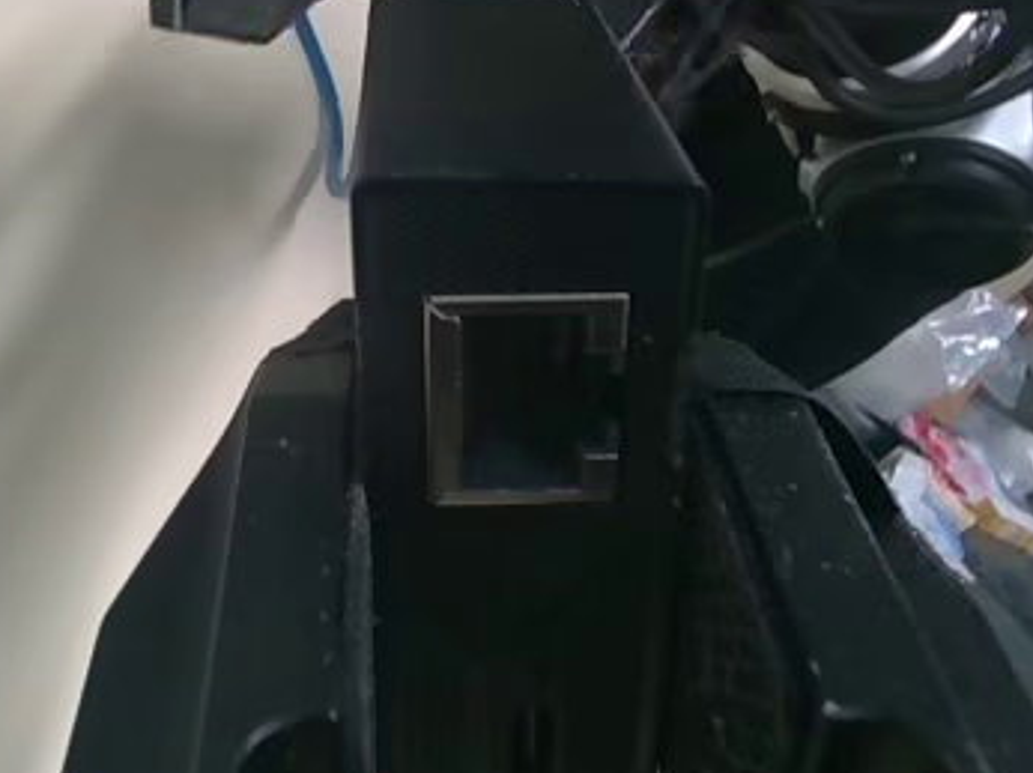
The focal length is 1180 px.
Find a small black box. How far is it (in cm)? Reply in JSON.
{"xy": [526, 198], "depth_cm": 6.9}
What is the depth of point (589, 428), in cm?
7.2
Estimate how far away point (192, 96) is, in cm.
33.7
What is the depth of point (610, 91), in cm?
8.4
